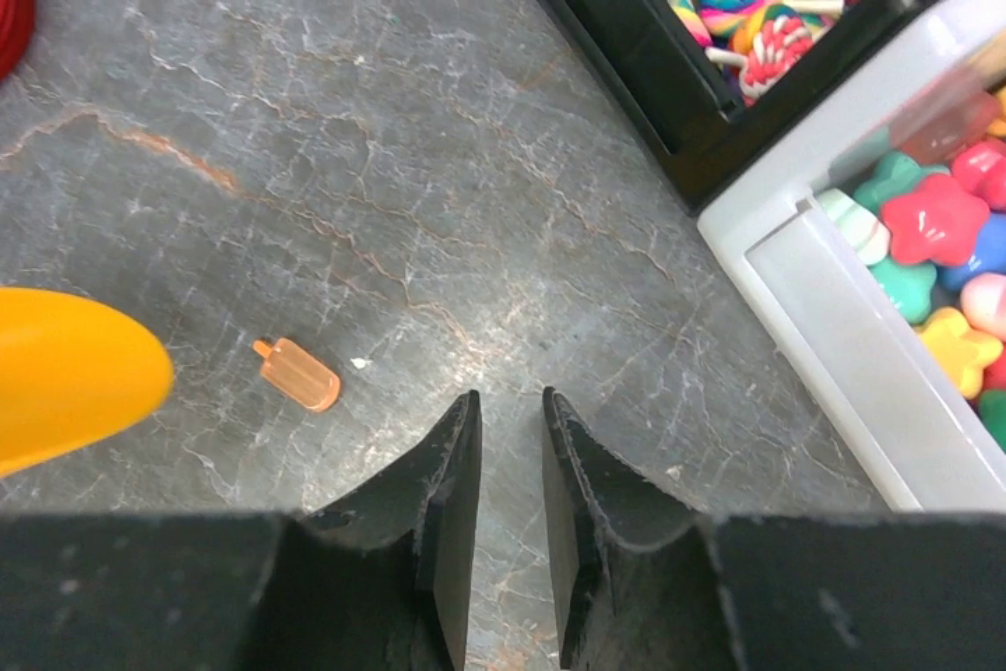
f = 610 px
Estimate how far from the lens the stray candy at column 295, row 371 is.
Approximately 199 mm
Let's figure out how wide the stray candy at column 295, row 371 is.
Approximately 16 mm
